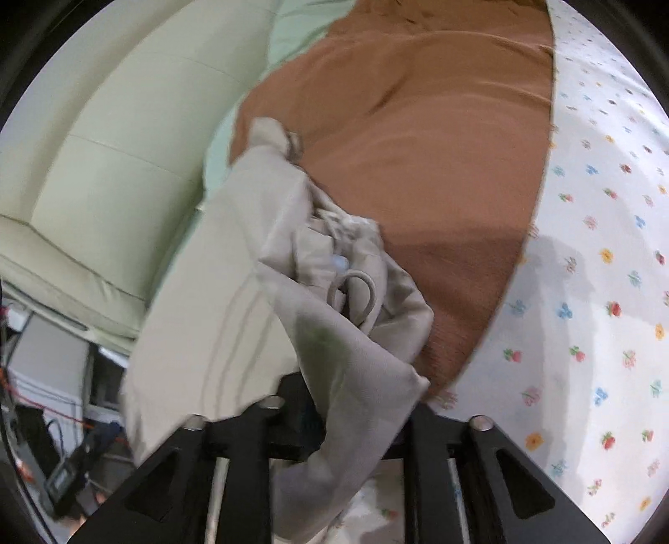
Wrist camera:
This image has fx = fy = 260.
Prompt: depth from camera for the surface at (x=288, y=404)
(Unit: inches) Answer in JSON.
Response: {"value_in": 3.1}

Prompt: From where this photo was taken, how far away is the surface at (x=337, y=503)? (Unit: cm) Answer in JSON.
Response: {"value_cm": 7.0}

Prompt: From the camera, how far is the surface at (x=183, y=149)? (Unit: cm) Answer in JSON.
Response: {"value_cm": 36.8}

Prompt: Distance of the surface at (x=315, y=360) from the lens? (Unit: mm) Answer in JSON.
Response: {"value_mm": 85}

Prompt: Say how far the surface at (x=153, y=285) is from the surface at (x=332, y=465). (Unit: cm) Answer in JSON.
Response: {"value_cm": 54.3}

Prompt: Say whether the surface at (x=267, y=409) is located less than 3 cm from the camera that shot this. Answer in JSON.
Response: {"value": false}

